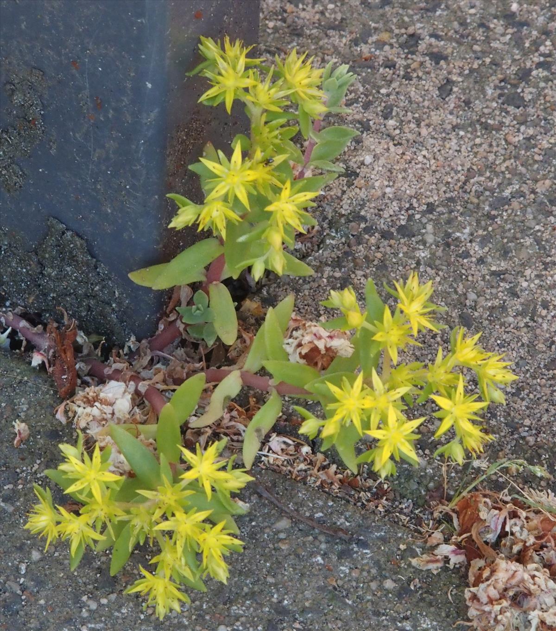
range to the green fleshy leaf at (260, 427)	30 centimetres
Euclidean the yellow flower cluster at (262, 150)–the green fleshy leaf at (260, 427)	8 centimetres
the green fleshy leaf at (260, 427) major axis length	2 centimetres
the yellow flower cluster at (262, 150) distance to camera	29 centimetres
